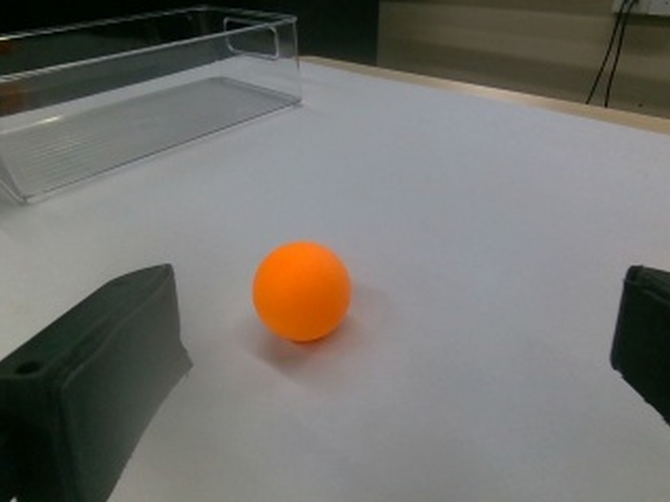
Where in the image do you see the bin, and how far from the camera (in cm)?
(107, 95), 31.1 cm
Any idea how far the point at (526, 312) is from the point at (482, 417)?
roughly 5.8 cm
